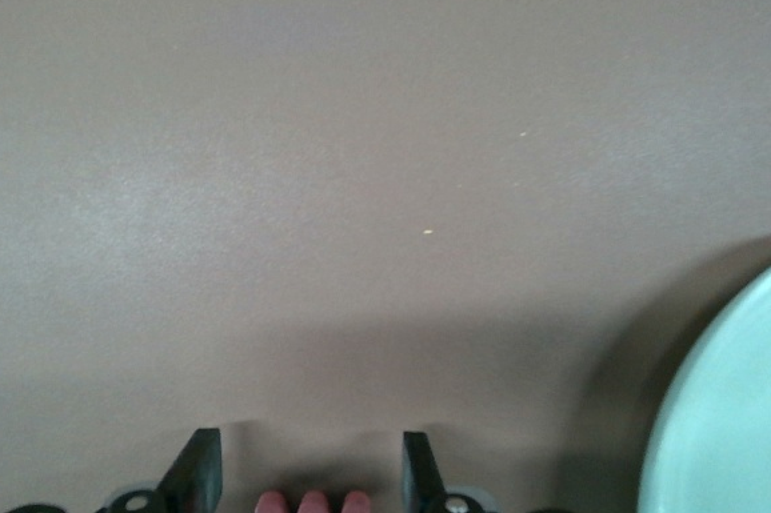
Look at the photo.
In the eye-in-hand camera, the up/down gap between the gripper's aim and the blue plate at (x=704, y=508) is 1.5 cm down.
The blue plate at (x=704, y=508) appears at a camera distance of 16.1 cm.
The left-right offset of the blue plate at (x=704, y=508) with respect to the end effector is 12.3 cm to the right.
